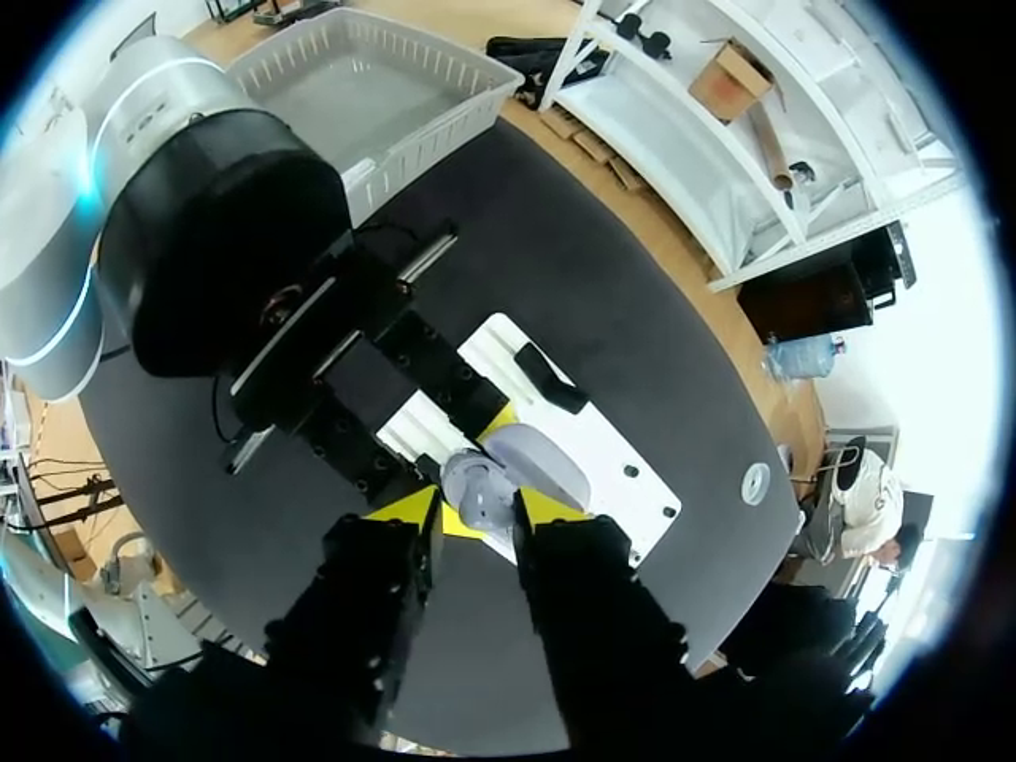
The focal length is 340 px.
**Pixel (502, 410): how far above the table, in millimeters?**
163 mm

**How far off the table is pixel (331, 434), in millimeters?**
164 mm

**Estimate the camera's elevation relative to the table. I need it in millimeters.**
284 mm

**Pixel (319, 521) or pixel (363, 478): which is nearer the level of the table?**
pixel (319, 521)

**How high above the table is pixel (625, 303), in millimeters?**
0 mm

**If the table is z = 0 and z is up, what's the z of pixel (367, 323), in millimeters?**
170 mm

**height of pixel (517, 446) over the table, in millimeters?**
173 mm

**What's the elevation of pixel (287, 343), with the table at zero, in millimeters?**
174 mm

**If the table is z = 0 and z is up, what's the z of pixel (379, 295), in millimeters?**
171 mm

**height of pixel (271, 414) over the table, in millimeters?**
172 mm

